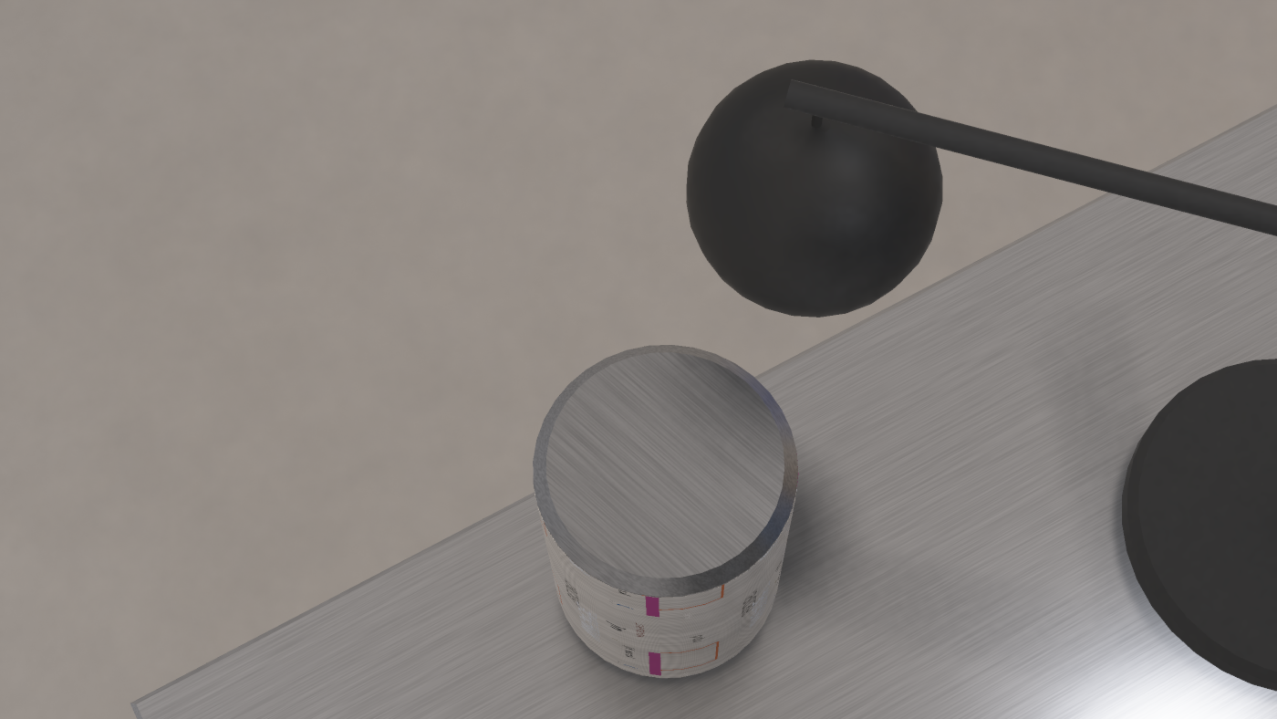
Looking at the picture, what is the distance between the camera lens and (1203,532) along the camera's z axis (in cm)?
59.4

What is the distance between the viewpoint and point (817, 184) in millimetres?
449

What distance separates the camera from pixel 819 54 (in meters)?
1.517

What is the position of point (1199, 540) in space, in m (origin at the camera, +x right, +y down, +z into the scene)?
(0.182, 0.059, 0.592)

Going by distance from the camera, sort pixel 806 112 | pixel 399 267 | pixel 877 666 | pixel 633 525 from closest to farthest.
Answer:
pixel 806 112
pixel 633 525
pixel 877 666
pixel 399 267

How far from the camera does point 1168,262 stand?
646mm

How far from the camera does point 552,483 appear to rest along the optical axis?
19.80 inches

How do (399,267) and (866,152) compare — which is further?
(399,267)

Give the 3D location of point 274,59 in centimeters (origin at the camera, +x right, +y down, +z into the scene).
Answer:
(-30.4, -25.0, 152.4)

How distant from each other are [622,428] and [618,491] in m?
0.018

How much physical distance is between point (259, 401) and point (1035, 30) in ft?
2.309

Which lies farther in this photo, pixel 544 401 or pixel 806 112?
pixel 544 401

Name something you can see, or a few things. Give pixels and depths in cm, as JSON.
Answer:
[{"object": "ball", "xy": [810, 195], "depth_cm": 44.9}]

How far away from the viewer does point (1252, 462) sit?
60.2 centimetres

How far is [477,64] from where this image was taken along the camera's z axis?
151.9cm

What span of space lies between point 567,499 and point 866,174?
4.88 inches

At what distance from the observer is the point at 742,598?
52.3 centimetres

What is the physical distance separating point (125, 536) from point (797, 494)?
0.876m
